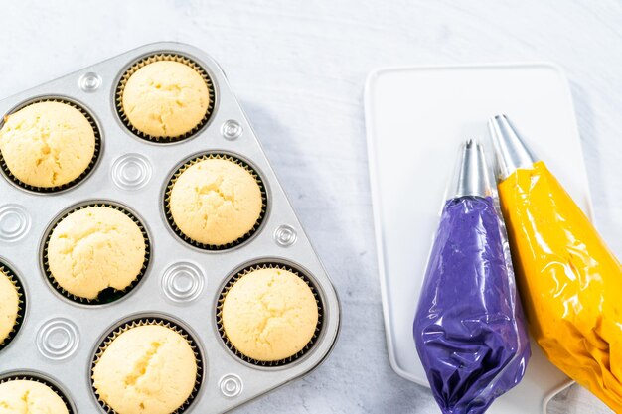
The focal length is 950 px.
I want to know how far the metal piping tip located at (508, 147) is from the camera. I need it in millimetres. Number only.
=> 627
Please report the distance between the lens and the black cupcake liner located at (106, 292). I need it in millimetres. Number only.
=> 590
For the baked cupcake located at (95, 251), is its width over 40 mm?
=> Yes
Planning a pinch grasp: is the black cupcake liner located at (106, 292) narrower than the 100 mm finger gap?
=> Yes
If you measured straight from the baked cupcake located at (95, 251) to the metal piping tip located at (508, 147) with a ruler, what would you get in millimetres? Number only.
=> 274
